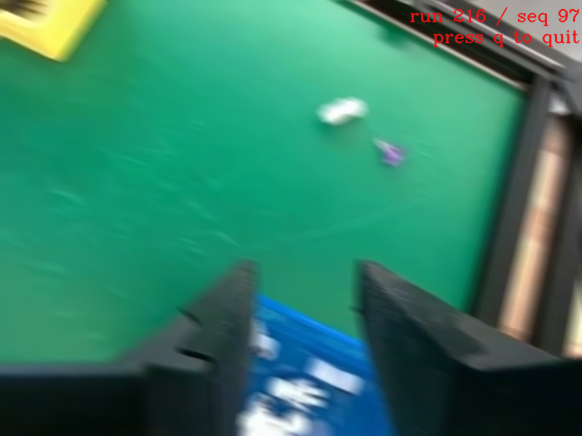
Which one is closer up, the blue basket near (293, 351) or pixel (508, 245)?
the blue basket near (293, 351)
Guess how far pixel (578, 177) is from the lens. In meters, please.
0.328 meters
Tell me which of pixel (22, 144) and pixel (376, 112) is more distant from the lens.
pixel (376, 112)
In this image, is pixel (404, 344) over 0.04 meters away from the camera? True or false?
true
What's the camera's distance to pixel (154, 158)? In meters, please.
0.281 meters
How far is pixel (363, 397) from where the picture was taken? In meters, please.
0.266 meters
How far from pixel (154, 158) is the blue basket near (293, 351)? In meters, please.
0.165 meters
